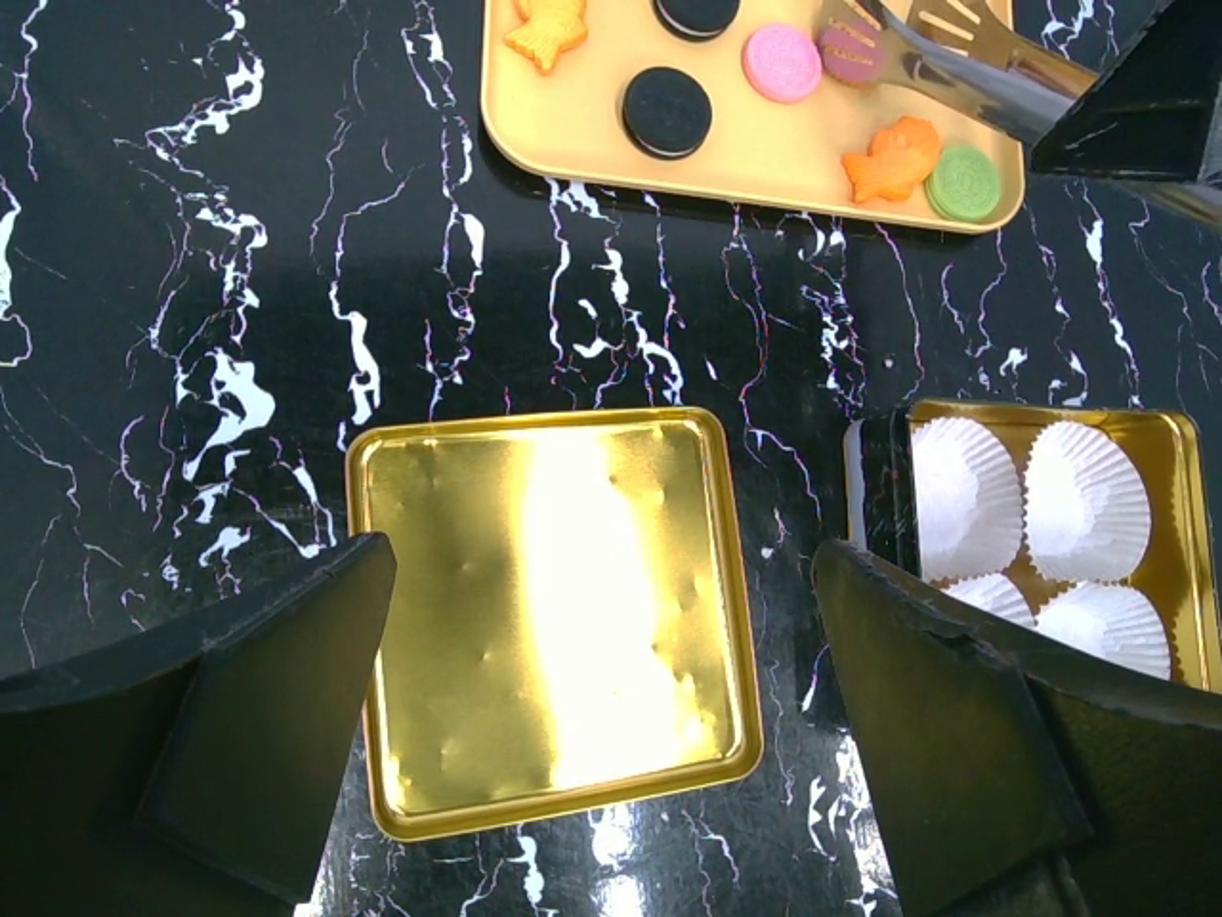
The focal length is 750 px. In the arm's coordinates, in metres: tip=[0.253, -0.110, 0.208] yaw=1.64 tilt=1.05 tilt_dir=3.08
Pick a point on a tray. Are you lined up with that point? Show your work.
Tray: at (566, 669)
Going straight down, the gripper lands at: (509, 579)
Gap right in the picture ≈ 0.026 m
Gap up in the picture ≈ -0.040 m
Picture right, in the arm's axes = (cos(yaw), sin(yaw)) = (cos(1.64), sin(1.64)) = (-0.069, 0.998)
Picture up, in the arm's axes = (-sin(yaw), cos(yaw)) = (-0.998, -0.069)
Move = gap right × picture right + gap up × picture up = 0.026 × (-0.069, 0.998) + (-0.040) × (-0.998, -0.069) = (0.038, 0.029) m
New position = tip + move = (0.253, -0.110) + (0.038, 0.029) = (0.291, -0.081) m
Distance to move = √(0.038² + 0.029²) = 0.048 m
Lined up (within 0.02 m)? 0.048 ≥ 0.02, so no
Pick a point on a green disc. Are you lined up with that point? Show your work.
Green disc: at (965, 186)
Going straight down, the gripper lands at: (509, 579)
Gap right in the picture ≈ 0.244 m
Gap up in the picture ≈ 0.224 m
Picture right, in the arm's axes = (cos(yaw), sin(yaw)) = (cos(1.64), sin(1.64)) = (-0.069, 0.998)
Picture up, in the arm's axes = (-sin(yaw), cos(yaw)) = (-0.998, -0.069)
Move = gap right × picture right + gap up × picture up = 0.244 × (-0.069, 0.998) + 0.224 × (-0.998, -0.069) = (-0.240, 0.228) m
New position = tip + move = (0.253, -0.110) + (-0.240, 0.228) = (0.013, 0.118) m
Distance to move = √((-0.240)² + 0.228²) = 0.331 m
Lined up (within 0.02 m)? 0.331 ≥ 0.02, so no
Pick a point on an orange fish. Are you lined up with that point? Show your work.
Orange fish: at (905, 151)
Going straight down, the gripper lands at: (509, 579)
Gap right in the picture ≈ 0.202 m
Gap up in the picture ≈ 0.233 m
Picture right, in the arm's axes = (cos(yaw), sin(yaw)) = (cos(1.64), sin(1.64)) = (-0.069, 0.998)
Picture up, in the arm's axes = (-sin(yaw), cos(yaw)) = (-0.998, -0.069)
Move = gap right × picture right + gap up × picture up = 0.202 × (-0.069, 0.998) + 0.233 × (-0.998, -0.069) = (-0.246, 0.186) m
New position = tip + move = (0.253, -0.110) + (-0.246, 0.186) = (0.007, 0.076) m
Distance to move = √((-0.246)² + 0.186²) = 0.308 m
Lined up (within 0.02 m)? 0.308 ≥ 0.02, so no
